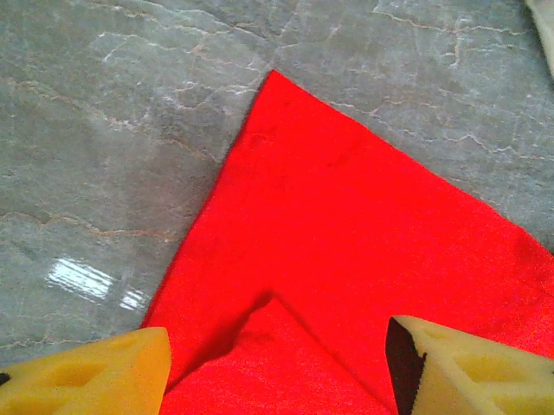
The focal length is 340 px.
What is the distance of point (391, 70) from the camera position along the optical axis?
0.157 meters

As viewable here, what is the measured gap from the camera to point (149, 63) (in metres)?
0.134

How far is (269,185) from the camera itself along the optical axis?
154 millimetres

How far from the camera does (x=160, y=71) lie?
13.5 cm

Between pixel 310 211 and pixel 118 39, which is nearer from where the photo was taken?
pixel 118 39

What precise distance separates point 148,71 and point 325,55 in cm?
7.5

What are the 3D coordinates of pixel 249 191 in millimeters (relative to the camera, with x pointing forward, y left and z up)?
(153, 10, 8)

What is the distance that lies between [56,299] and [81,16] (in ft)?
0.383

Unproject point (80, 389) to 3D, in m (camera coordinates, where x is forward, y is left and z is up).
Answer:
(0.061, 0.035, -0.033)

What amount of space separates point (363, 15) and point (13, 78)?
0.143m

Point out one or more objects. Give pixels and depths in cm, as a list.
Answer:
- red t-shirt (346, 233): 16.9 cm
- grey marbled table (105, 130): 13.6 cm

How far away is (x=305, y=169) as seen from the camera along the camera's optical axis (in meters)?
0.156

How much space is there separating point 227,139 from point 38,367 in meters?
0.105

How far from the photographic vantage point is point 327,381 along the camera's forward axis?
189 millimetres

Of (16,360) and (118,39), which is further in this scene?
(16,360)

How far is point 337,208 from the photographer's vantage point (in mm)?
165

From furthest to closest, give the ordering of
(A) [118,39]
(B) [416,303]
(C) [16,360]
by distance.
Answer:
(B) [416,303] > (C) [16,360] > (A) [118,39]

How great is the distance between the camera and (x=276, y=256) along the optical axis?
0.164 metres
